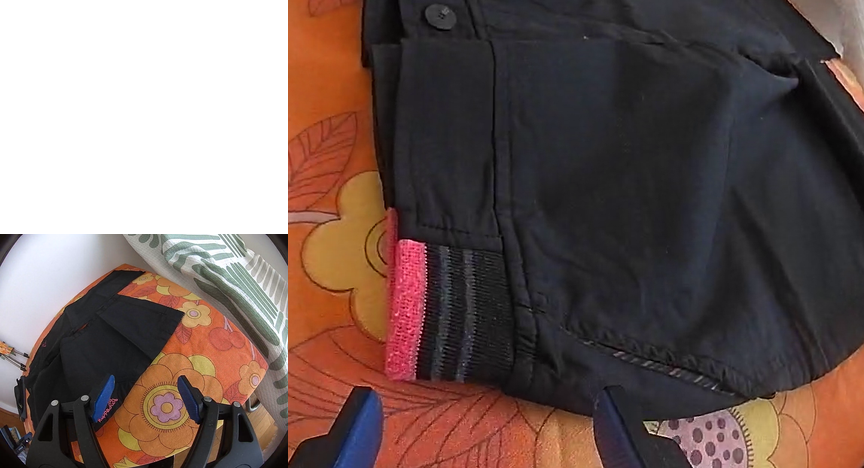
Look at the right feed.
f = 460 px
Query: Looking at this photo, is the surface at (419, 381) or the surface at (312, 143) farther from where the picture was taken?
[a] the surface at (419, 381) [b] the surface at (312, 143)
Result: [b] the surface at (312, 143)
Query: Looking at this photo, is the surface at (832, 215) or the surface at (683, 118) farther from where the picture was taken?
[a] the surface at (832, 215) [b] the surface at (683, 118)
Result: [a] the surface at (832, 215)
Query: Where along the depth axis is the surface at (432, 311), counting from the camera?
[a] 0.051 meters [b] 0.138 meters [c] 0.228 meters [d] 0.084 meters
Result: [b] 0.138 meters
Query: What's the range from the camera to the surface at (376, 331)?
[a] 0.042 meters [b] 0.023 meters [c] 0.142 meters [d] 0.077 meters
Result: [c] 0.142 meters
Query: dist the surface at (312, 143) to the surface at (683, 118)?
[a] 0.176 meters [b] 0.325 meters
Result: [a] 0.176 meters
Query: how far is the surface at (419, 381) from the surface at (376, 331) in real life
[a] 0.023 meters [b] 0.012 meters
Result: [a] 0.023 meters
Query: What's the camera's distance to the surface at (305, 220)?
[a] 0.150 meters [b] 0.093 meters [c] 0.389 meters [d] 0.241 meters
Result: [a] 0.150 meters
